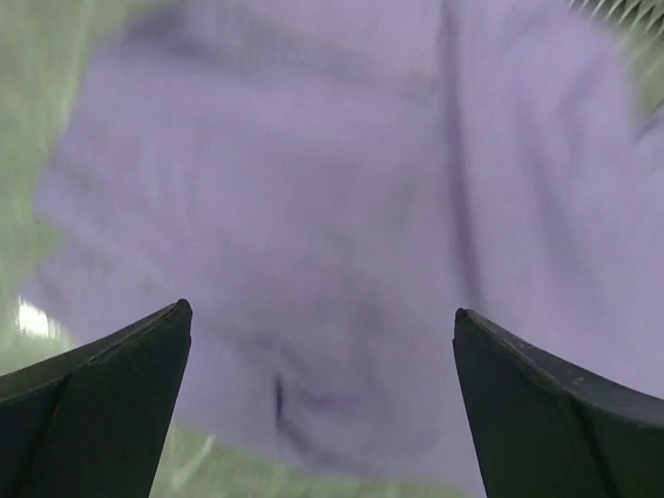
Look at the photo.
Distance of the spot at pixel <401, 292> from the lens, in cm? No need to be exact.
Somewhere near 30 centimetres.
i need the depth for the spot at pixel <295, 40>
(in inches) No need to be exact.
It's 11 inches away.
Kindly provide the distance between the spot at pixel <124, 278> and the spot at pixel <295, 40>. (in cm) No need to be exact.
My estimate is 17 centimetres.
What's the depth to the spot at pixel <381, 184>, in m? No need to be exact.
Depth: 0.29 metres.
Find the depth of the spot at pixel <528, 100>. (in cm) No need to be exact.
Estimated at 31 centimetres.
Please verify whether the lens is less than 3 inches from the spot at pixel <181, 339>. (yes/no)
no
